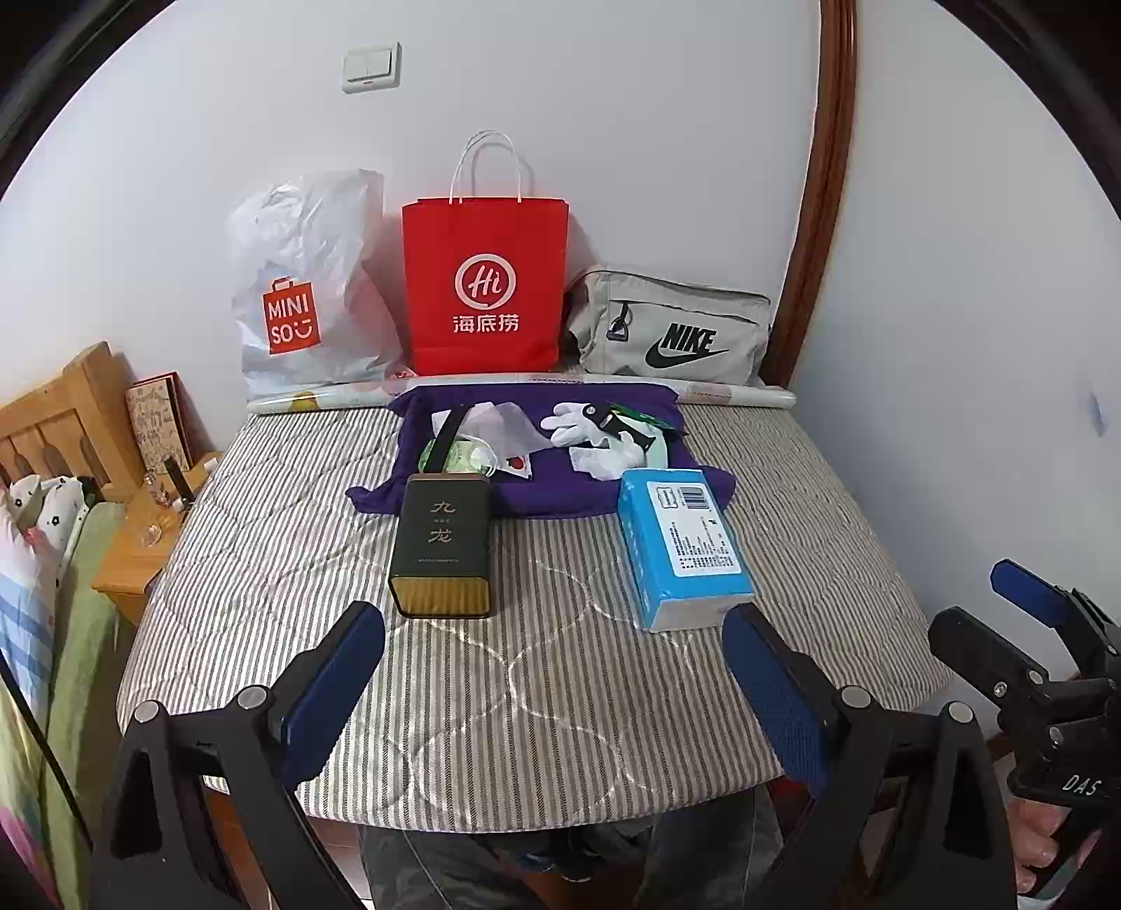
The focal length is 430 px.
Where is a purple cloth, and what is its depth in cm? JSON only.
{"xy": [561, 482], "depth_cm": 44.1}
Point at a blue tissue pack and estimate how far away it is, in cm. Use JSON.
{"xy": [684, 547], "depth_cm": 35.9}
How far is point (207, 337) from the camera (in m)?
0.594
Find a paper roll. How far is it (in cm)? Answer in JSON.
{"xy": [736, 395], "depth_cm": 65.7}
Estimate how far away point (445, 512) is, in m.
0.362
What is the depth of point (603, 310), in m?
0.629
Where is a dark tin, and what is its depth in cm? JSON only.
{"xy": [442, 547], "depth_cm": 33.4}
